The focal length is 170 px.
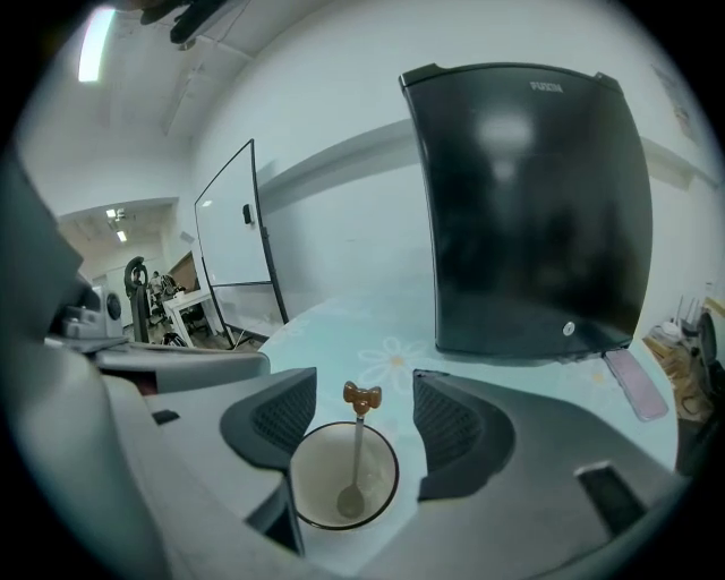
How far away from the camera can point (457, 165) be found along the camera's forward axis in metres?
0.172

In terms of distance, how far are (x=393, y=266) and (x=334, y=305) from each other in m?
0.414

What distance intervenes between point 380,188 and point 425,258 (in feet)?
1.393

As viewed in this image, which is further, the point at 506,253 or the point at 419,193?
the point at 419,193

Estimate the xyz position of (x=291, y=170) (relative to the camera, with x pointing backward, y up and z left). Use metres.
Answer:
(-0.840, 0.687, 0.419)

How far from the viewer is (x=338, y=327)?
1.519 feet

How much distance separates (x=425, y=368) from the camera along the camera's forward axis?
0.861 ft

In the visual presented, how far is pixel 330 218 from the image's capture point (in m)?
0.968

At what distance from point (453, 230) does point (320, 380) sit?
1.046 feet

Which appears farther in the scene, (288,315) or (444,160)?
(288,315)

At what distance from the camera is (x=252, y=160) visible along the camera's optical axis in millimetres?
733

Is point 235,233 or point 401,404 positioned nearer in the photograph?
point 401,404

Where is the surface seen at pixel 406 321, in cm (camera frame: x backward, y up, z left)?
(-43.1, -8.5, -11.0)

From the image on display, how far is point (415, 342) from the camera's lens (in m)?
0.338

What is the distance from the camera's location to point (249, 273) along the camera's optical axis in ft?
3.270

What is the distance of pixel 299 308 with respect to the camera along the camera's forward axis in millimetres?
1331

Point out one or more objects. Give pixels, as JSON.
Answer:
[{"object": "black box-like cabinet", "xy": [532, 204]}, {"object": "thin spoon", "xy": [358, 448]}, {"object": "cream cup", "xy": [343, 477]}]
